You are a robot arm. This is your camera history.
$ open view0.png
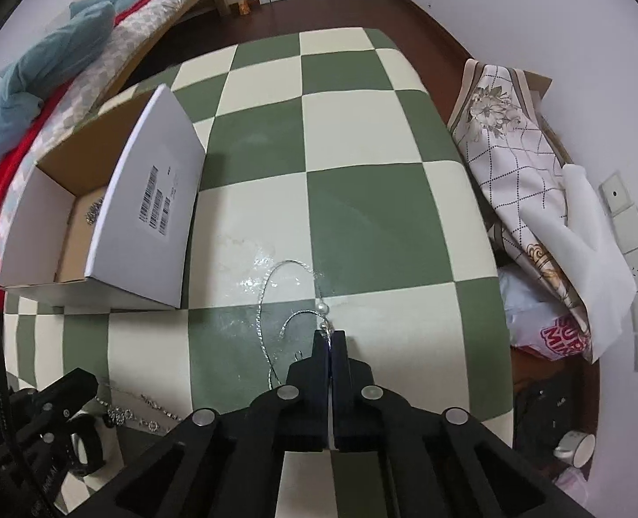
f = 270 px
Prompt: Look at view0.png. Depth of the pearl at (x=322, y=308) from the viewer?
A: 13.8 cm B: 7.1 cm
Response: A: 13.8 cm

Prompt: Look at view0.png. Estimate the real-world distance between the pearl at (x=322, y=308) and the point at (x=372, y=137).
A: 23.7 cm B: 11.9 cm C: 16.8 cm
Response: B: 11.9 cm

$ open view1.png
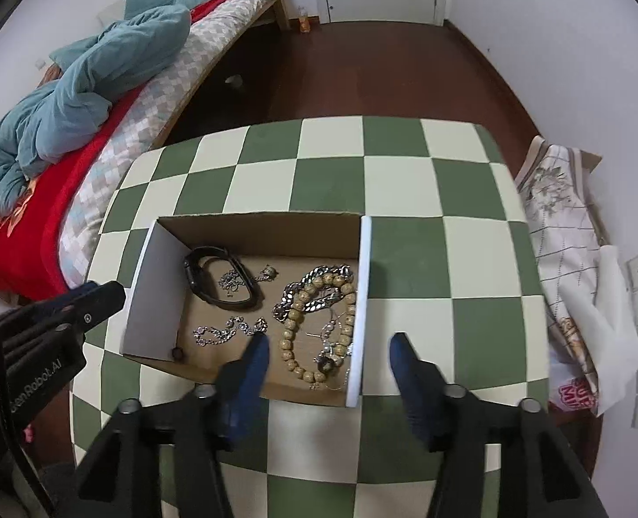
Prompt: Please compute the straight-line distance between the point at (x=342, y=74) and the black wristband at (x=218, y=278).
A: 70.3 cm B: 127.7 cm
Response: B: 127.7 cm

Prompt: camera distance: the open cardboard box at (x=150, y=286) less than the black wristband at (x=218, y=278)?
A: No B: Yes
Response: B: Yes

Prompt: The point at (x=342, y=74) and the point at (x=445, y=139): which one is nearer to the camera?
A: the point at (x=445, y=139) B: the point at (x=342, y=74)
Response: A: the point at (x=445, y=139)

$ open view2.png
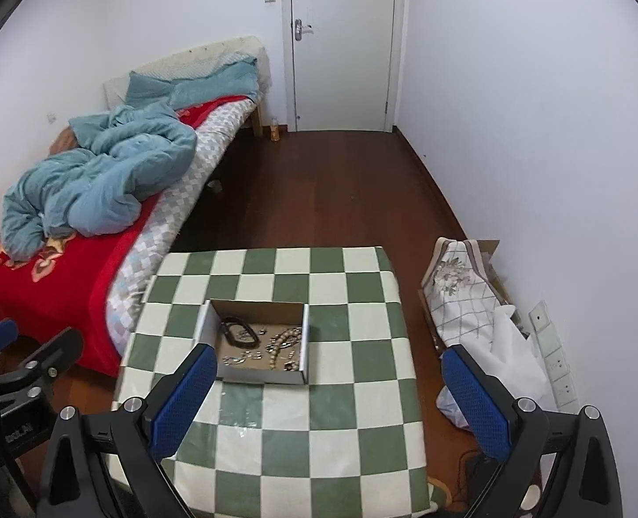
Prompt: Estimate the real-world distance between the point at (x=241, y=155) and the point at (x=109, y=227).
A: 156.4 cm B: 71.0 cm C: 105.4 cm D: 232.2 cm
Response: A: 156.4 cm

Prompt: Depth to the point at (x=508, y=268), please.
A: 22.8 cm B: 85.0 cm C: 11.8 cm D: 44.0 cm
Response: B: 85.0 cm

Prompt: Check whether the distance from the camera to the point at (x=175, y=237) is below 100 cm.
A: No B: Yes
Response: B: Yes

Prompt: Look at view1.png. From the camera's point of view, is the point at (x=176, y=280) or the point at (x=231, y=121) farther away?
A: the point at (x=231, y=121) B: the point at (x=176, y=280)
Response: A: the point at (x=231, y=121)

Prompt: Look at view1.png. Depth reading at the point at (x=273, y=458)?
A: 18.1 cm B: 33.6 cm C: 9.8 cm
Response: A: 18.1 cm

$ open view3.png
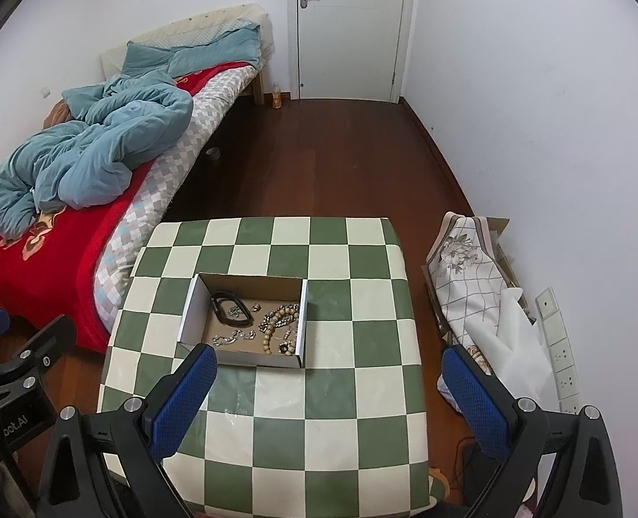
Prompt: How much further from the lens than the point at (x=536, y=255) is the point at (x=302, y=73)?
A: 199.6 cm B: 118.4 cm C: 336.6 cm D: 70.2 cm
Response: B: 118.4 cm

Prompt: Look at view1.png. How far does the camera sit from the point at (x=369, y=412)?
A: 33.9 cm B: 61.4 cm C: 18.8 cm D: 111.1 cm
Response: C: 18.8 cm

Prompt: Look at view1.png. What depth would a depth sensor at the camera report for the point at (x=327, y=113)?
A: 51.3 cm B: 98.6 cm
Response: B: 98.6 cm

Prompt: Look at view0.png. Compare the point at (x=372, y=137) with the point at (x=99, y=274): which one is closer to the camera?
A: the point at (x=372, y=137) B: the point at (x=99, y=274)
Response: B: the point at (x=99, y=274)

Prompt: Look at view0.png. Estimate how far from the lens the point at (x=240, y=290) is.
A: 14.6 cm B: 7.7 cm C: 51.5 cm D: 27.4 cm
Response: A: 14.6 cm

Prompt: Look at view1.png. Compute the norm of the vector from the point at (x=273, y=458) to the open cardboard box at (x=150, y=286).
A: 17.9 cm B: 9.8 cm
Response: A: 17.9 cm

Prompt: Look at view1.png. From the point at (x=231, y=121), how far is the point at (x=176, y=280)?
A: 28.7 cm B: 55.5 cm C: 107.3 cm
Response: C: 107.3 cm

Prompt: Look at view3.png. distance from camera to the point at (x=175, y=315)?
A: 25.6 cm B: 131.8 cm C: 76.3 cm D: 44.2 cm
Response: D: 44.2 cm

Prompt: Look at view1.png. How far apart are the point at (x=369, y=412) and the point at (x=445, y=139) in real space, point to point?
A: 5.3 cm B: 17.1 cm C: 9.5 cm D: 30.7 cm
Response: D: 30.7 cm

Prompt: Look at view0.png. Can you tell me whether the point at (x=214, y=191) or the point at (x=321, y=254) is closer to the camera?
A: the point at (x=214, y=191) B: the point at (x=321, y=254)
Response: B: the point at (x=321, y=254)

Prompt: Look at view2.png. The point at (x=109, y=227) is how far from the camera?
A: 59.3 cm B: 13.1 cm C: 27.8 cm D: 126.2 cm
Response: A: 59.3 cm

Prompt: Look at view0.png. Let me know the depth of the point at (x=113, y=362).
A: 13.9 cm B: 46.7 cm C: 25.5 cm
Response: A: 13.9 cm

